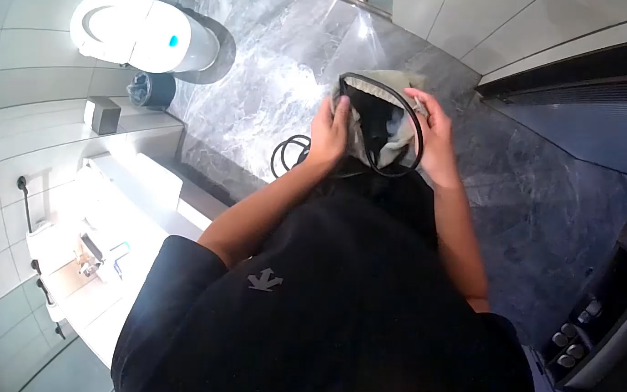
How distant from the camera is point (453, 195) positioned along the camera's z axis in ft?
1.140

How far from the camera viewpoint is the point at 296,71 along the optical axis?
140.6 cm

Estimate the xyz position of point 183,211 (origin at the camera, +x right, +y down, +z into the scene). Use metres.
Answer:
(-0.669, 0.080, 1.309)

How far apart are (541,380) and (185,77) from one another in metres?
3.234

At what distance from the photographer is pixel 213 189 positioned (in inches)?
67.23

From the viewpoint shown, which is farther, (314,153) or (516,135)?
(516,135)

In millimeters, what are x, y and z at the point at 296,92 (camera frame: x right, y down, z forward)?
(-107, -555, 1439)

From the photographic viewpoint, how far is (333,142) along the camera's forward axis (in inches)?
17.00

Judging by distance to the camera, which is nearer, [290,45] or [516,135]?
[516,135]

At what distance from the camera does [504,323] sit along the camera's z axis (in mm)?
364

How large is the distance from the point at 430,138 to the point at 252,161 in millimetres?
1380

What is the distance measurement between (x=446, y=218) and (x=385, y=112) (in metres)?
0.241

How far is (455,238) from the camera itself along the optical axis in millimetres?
352

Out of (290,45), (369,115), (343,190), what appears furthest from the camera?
(290,45)

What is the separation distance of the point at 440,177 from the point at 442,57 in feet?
3.881

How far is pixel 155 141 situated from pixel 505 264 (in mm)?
2550

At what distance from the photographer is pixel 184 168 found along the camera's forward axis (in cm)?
177.4

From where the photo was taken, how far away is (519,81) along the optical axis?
1.109 meters

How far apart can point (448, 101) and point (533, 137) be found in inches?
21.33

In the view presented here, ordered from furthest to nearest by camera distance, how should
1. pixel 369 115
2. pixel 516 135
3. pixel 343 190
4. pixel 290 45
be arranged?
pixel 290 45 → pixel 516 135 → pixel 369 115 → pixel 343 190

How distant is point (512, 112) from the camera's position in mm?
1097

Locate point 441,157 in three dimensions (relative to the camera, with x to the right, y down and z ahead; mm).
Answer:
(170, -51, 341)
